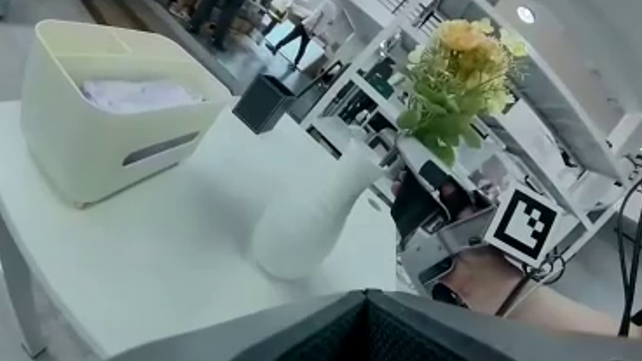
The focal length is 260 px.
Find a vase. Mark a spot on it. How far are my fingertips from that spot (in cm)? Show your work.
Where the fingertips would meet: at (377, 286), depth ≈ 11.0 cm
Vase: at (306, 231), depth ≈ 29.5 cm
Forward = object depth − fingertip depth = 29.5 − 11.0 = 18.5 cm
Right of the fingertips ≈ -6.9 cm
Down from the fingertips ≈ 2.2 cm
Distance = √(forward² + right² + down²) = √(18.5² + (-6.9)² + 2.2²) = 19.9 cm
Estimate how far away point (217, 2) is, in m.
2.145
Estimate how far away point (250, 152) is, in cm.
52.0
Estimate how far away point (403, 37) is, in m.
1.690
